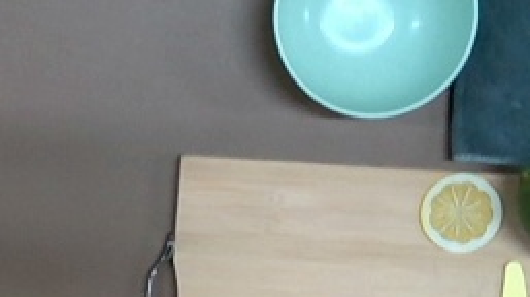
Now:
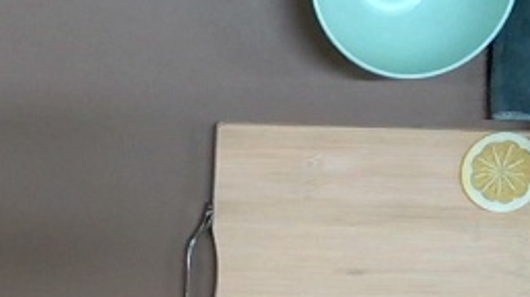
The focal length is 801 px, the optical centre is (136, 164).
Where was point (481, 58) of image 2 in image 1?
[442, 100]
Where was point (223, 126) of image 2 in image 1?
[187, 158]
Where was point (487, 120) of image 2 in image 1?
[447, 161]
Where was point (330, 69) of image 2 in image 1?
[294, 105]
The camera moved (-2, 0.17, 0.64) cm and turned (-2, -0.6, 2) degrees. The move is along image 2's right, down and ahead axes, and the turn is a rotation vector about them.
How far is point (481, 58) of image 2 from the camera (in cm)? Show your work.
Same point in image 1: (442, 100)
Lens distortion: small
Corrected for the turn = (442, 100) rotated by (2, 0.6, -2) degrees = (450, 61)
Shift in x = 450 − 481 = -31 px
Pixels from centre = 450 − 136 = 314 px
Depth = (focal length × move right − pixels from centre × move ahead) ÷ shift = (801 × (-2) − 314 × 0.64) ÷ (-31) = (-1602 − 200.96) ÷ (-31) = -1802.96 ÷ (-31) = 58.2 cm
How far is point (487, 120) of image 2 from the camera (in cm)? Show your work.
Same point in image 1: (447, 161)
Lens distortion: small
Corrected for the turn = (447, 161) rotated by (2, 0.6, -2) degrees = (456, 122)
Shift in x = 456 − 487 = -31 px
Pixels from centre = 456 − 136 = 320 px
Depth = (focal length × move right − pixels from centre × move ahead) ÷ shift = (801 × (-2) − 320 × 0.64) ÷ (-31) = (-1602 − 204.8) ÷ (-31) = -1806.8 ÷ (-31) = 58.3 cm
